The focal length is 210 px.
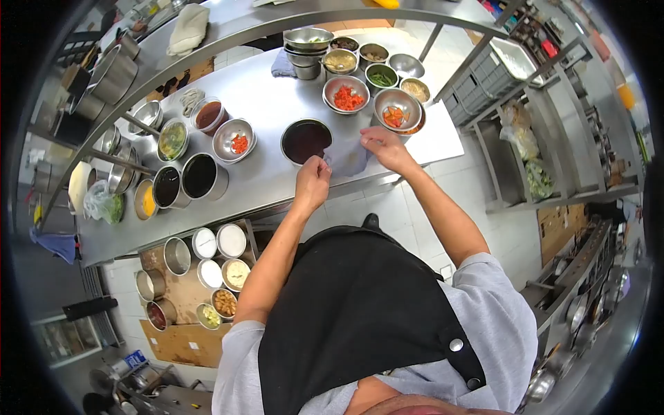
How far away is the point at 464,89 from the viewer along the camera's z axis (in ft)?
4.24

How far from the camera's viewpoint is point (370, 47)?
2.207 feet

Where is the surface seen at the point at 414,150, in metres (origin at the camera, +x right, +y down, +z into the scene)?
(0.292, -0.215, 0.729)

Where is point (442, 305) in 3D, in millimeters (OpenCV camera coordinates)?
(130, 117, 216)

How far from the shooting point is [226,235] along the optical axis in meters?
0.70

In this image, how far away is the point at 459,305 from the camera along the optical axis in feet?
0.70

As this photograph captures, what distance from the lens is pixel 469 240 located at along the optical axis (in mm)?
372

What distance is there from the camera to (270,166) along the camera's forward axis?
2.341ft

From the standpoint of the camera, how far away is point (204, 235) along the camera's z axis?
0.70 meters

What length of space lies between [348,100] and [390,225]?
1.08 metres

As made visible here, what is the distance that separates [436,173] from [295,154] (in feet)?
4.47

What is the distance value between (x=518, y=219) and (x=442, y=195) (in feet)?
6.47

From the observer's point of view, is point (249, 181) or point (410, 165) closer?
point (410, 165)

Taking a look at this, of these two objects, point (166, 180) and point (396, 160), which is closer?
point (396, 160)

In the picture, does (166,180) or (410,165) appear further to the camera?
(166,180)

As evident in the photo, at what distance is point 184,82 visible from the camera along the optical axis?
167.1 centimetres

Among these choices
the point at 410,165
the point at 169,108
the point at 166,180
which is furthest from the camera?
the point at 169,108

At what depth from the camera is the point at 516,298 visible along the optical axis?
0.19 metres

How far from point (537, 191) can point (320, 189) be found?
1.58 m

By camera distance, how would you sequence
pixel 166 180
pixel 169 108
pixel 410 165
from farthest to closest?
1. pixel 169 108
2. pixel 166 180
3. pixel 410 165

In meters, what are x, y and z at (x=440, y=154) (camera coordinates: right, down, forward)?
(0.401, -0.211, 0.729)

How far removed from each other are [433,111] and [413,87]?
14.6 centimetres

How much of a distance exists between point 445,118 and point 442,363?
0.87m
